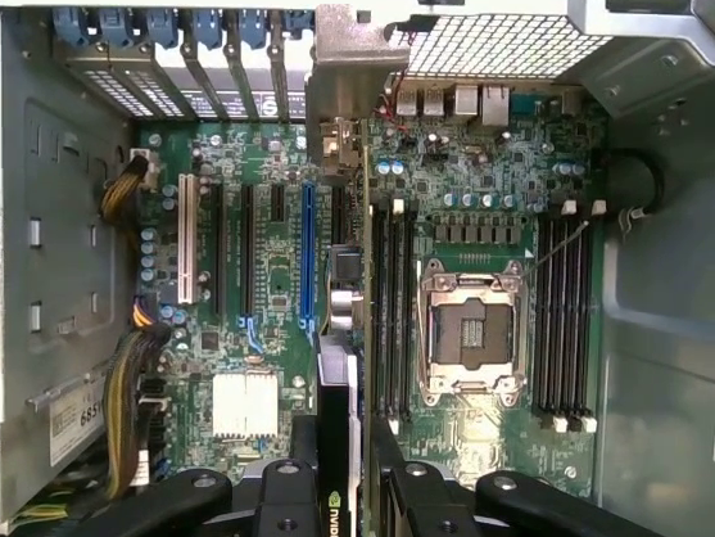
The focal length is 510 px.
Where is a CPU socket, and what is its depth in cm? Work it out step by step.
Pixel: (471, 312)
Endpoints: (471, 274), (471, 392)
Span in the image = 392 − 274 = 118 px
Physical span ≈ 8.2 cm
Depth = focal length × physical span / span in the image = 510 × 8.2 / 118 = 35.4 cm
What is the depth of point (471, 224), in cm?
34.8
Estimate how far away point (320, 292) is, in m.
0.34
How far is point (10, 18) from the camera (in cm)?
20.3
